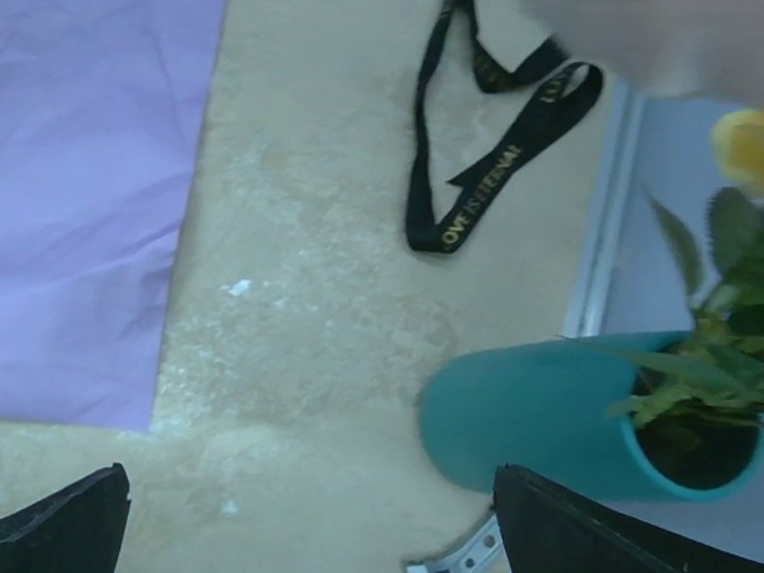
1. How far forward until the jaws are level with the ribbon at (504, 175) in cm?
Looking down the gripper's axis, the fingertips are behind the ribbon at (504, 175) by 36.4 cm.
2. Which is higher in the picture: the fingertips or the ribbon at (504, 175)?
In the picture, the ribbon at (504, 175) appears higher than the fingertips.
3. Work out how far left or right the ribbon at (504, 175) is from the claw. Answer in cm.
The lateral shift required before the jaws line up with the ribbon at (504, 175) is 15.2 cm to the right.
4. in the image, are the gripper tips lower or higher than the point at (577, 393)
In the image, the gripper tips appear lower than the point at (577, 393).
